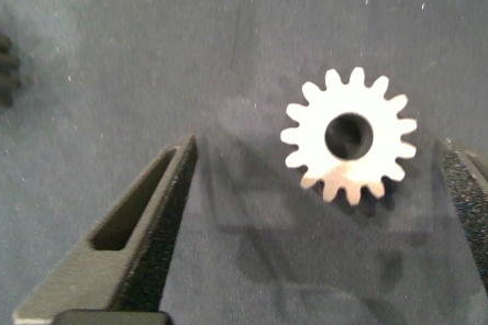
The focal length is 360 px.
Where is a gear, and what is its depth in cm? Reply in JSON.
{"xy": [346, 136], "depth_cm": 13.1}
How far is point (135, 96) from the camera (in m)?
0.133
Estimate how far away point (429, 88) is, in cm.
13.3
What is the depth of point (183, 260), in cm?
13.7
